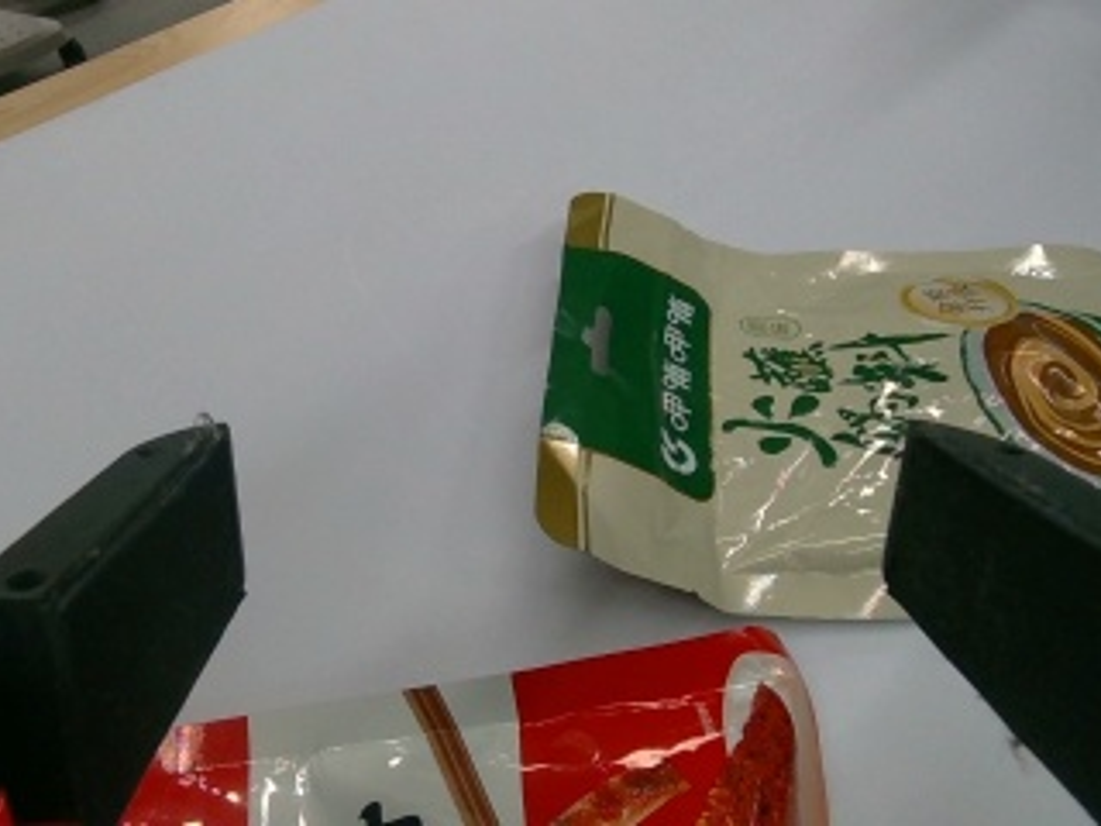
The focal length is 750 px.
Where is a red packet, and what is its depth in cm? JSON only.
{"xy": [651, 734], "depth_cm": 14.1}
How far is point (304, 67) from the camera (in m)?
0.346
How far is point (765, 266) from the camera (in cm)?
24.1
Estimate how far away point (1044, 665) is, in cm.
7.2
